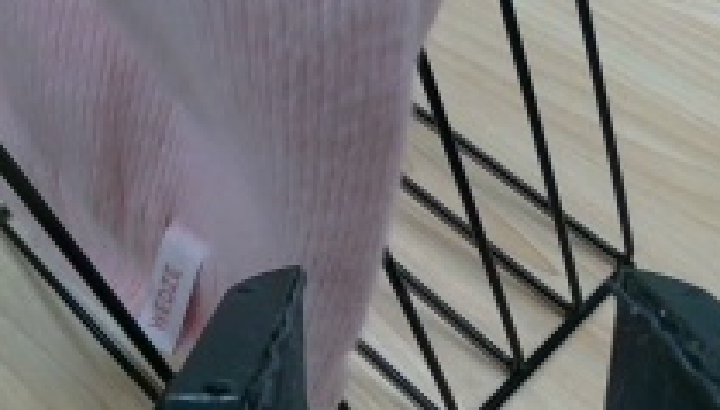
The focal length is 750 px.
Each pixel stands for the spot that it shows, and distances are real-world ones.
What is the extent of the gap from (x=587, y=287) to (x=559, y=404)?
4.8 centimetres

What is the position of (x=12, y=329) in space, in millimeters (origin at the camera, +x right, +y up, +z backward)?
(-125, -45, -270)

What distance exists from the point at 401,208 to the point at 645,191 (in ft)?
0.324

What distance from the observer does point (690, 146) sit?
31.0 centimetres

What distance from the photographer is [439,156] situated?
0.311 meters

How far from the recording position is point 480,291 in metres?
0.273

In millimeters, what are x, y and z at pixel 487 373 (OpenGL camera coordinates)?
(44, -58, -253)

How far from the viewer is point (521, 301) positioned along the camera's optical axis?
0.884 ft

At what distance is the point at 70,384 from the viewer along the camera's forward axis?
0.841 ft

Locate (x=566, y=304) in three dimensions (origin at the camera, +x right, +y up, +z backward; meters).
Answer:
(0.075, -0.036, -0.264)

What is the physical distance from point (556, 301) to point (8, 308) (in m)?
0.199

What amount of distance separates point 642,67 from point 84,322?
0.258 meters

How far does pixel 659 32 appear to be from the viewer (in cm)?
35.1

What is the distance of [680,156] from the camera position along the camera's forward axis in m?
0.307

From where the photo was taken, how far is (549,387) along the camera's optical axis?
0.817 feet

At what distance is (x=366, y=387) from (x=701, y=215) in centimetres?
14.9

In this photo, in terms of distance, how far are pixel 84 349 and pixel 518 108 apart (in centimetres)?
19.9

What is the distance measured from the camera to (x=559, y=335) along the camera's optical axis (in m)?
0.258
